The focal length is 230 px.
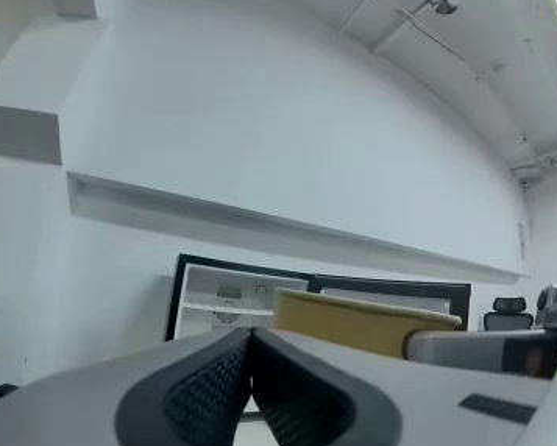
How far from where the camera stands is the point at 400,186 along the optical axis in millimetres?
1516

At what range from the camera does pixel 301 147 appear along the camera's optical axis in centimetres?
119.5

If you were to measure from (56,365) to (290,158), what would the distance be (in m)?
1.460

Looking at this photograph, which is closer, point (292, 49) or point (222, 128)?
point (222, 128)

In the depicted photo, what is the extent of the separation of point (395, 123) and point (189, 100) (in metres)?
1.472

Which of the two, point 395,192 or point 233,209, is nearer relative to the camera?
point 233,209

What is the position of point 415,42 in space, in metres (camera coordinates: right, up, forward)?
(1.208, 1.488, 1.581)

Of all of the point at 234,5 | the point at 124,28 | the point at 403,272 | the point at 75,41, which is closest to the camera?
the point at 75,41

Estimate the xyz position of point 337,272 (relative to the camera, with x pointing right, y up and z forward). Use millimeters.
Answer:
(351, -288, 1376)

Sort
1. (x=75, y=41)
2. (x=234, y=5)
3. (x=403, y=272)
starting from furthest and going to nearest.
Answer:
(x=403, y=272), (x=234, y=5), (x=75, y=41)

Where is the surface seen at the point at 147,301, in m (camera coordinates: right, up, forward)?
(-0.557, -0.349, 0.893)

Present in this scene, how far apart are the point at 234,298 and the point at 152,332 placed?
434 millimetres

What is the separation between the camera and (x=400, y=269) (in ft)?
5.380

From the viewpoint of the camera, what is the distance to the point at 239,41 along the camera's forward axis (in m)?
1.146

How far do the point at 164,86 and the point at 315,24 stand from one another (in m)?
1.346

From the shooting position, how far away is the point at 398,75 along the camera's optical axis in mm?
1840

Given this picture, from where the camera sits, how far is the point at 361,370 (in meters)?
0.072

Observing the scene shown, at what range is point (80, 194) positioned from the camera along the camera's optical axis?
812mm

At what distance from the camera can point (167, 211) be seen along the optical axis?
98.9 centimetres

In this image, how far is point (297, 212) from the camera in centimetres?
111.5

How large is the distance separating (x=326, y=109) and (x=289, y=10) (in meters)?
0.923

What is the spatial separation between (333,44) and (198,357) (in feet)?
6.720

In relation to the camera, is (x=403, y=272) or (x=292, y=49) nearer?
(x=292, y=49)
